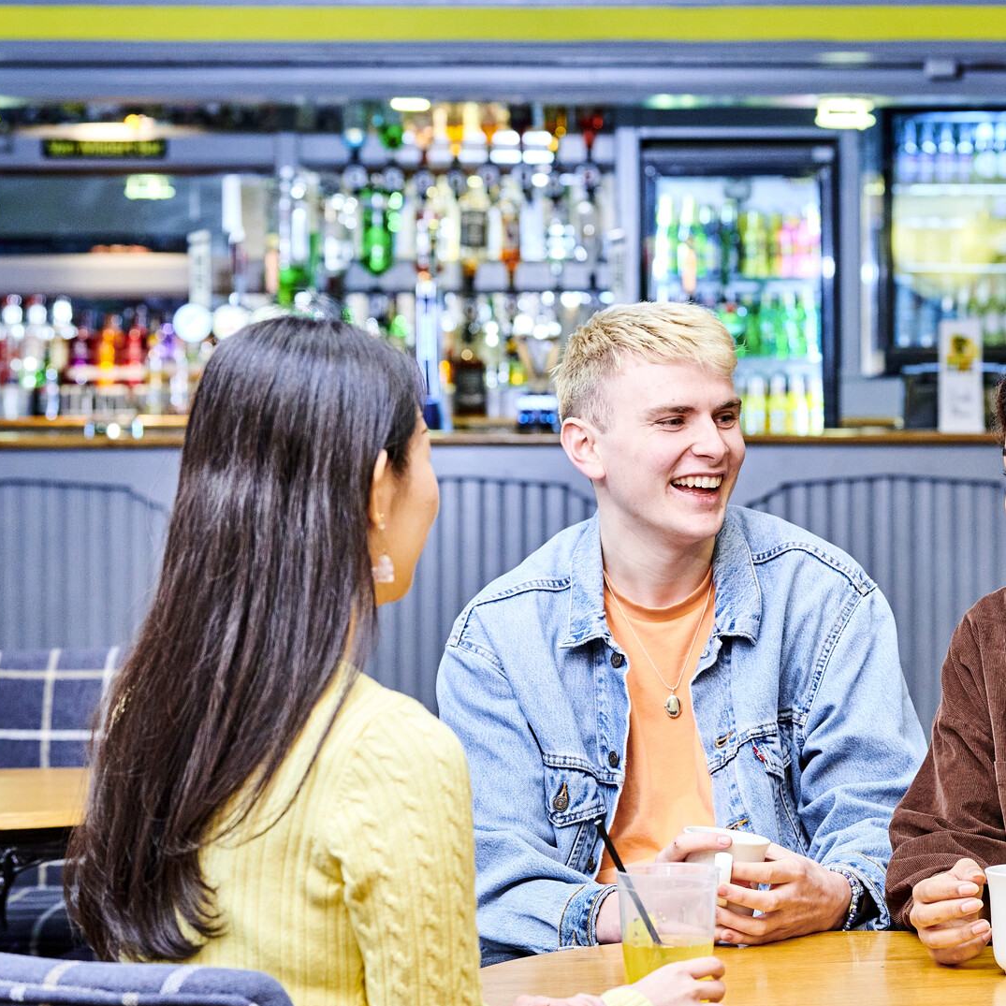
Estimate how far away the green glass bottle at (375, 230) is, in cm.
718.0
